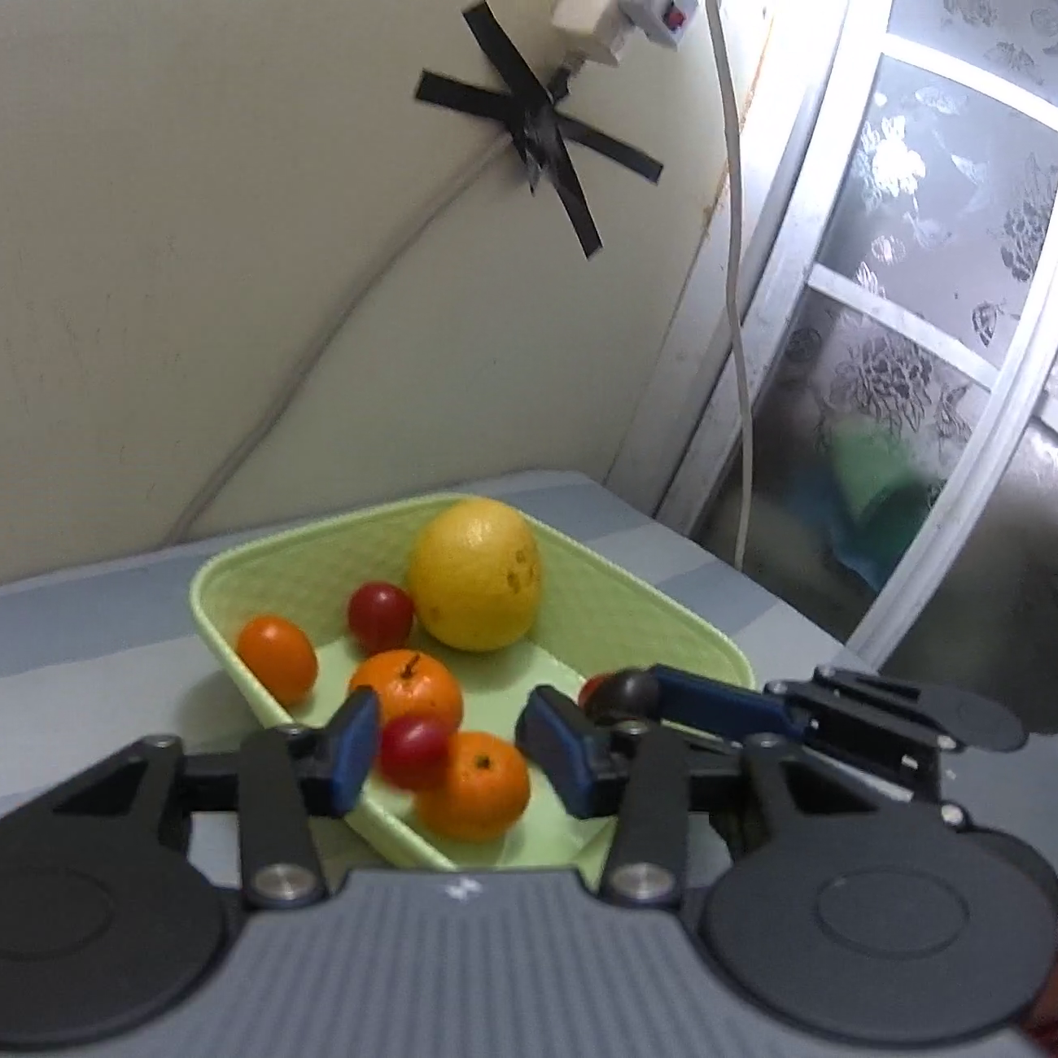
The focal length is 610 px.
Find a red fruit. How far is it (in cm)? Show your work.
Position in the image: (382, 611)
Edge pixels: (347, 618), (413, 618)
Span in pixels = 413 - 347 = 66 px
Real span ≈ 2.7 cm
Depth = focal length × real span / span in pixels = 610 × 2.7 / 66 = 25.0 cm
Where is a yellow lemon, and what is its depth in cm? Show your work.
Position in the image: (478, 570)
Edge pixels: (474, 498), (474, 650)
Span in pixels = 650 - 498 = 152 px
Real span ≈ 6.4 cm
Depth = focal length × real span / span in pixels = 610 × 6.4 / 152 = 25.7 cm
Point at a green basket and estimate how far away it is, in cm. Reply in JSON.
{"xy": [600, 618], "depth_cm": 27.6}
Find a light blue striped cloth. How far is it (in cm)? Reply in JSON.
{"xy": [62, 681], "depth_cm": 19.8}
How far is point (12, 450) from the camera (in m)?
0.211
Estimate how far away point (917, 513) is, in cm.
42.7
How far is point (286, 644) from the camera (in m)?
0.207
